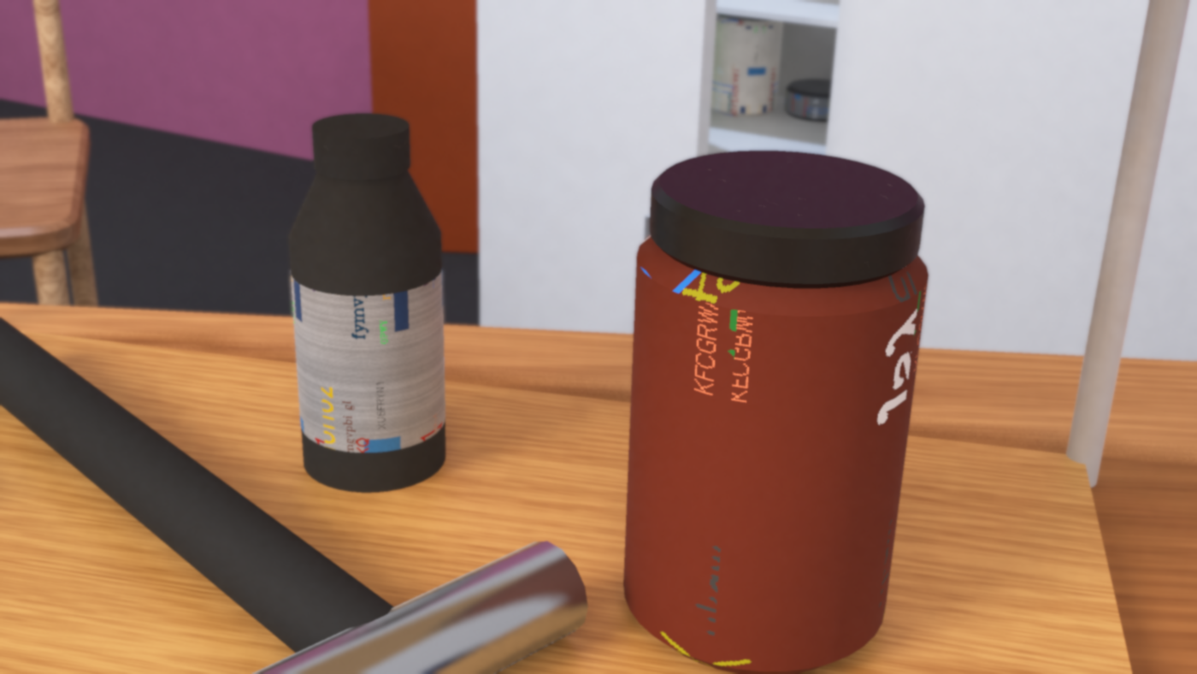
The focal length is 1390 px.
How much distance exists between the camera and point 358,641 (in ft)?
1.116

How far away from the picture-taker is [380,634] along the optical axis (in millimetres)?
343

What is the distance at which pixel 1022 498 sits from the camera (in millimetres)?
465

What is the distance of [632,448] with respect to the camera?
37.5 cm

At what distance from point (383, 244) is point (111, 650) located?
140 millimetres

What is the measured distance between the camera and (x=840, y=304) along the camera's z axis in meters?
0.328

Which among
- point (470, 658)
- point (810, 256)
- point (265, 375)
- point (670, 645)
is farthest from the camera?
point (265, 375)

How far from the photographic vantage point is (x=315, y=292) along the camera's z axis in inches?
17.03

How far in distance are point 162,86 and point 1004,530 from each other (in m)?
3.118

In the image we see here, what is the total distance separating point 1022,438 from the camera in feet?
1.732

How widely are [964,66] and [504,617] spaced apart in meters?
1.149

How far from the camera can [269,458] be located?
477 mm

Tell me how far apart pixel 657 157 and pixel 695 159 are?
3.361 ft

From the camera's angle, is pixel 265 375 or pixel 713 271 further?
pixel 265 375

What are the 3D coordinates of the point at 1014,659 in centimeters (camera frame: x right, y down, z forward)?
(11.5, 8.9, 38.4)

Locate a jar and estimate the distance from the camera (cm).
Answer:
[770,405], 33.6 cm

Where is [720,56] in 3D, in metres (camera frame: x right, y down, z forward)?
(0.146, -0.336, 1.676)

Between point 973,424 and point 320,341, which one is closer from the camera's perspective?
point 320,341
